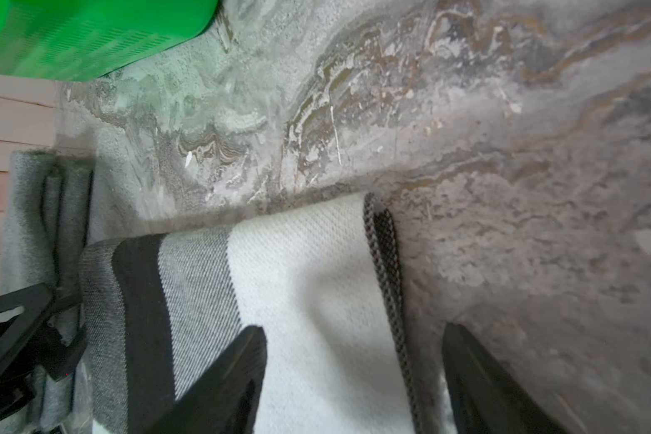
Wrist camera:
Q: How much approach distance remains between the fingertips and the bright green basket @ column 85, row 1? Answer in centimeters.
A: About 10.1 centimeters
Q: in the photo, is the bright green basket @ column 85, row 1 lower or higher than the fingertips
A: Higher
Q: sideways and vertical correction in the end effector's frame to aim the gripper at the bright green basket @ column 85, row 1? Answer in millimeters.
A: Left by 141 millimeters and up by 100 millimeters
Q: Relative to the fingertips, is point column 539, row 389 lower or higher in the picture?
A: Lower
